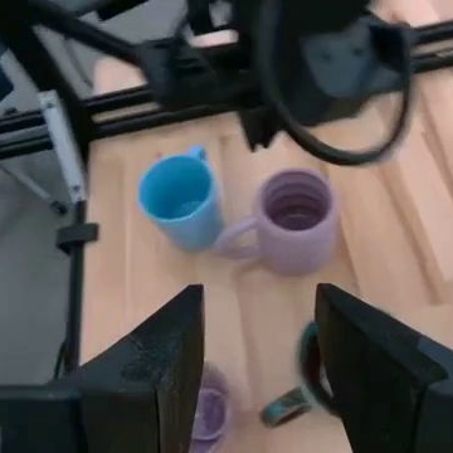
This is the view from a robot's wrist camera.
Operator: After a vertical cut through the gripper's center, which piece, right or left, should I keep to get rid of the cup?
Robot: Left
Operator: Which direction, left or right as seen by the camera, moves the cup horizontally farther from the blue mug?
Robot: Right
